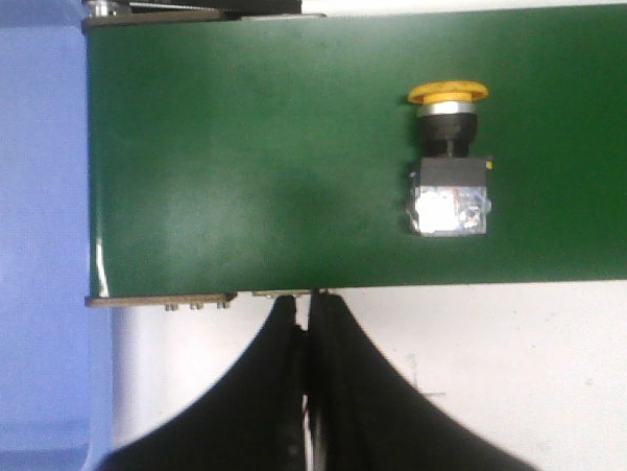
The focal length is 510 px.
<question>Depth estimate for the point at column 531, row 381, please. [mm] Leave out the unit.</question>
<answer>342</answer>
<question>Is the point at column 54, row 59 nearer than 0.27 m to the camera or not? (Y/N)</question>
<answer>N</answer>
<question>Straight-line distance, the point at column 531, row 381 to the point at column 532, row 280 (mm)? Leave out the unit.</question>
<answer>103</answer>
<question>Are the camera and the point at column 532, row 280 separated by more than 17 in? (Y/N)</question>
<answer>N</answer>
